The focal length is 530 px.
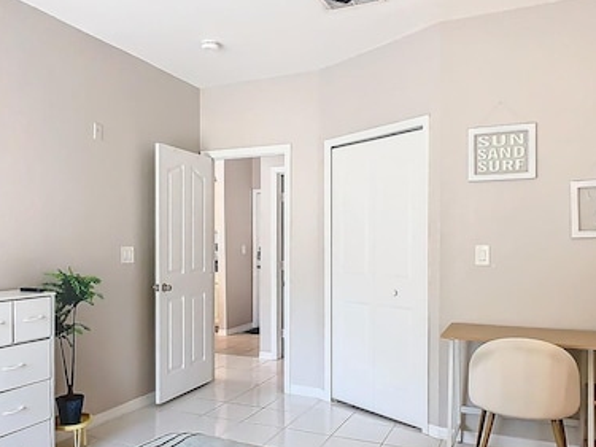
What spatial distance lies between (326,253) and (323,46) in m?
1.55

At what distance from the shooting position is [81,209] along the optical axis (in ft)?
11.6

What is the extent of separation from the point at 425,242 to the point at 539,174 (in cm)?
80

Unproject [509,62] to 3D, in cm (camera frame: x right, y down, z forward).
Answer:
(130, -98, 341)

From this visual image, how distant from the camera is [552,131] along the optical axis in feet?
10.8

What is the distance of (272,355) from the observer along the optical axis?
5941 millimetres

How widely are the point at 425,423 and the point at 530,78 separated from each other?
7.55 feet

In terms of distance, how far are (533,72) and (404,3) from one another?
89 cm

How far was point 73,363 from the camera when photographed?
331 cm

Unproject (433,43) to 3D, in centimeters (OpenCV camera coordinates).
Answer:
(87, -116, 360)

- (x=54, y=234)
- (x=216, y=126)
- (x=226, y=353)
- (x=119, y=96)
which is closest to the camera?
(x=54, y=234)

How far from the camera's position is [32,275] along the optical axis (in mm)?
3126

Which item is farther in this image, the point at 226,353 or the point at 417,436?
the point at 226,353

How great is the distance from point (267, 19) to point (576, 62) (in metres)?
1.87

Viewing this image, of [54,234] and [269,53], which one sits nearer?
[54,234]

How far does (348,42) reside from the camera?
389 centimetres

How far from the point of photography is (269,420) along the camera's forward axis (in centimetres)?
377

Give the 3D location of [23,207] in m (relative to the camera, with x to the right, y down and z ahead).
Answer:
(-1.64, -0.09, 3.10)

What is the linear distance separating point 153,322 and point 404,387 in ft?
6.63

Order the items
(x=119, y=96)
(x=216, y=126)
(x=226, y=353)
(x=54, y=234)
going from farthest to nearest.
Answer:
(x=226, y=353) → (x=216, y=126) → (x=119, y=96) → (x=54, y=234)

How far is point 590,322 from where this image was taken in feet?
10.3

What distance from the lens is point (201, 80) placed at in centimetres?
470

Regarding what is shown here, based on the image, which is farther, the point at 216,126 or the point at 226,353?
the point at 226,353
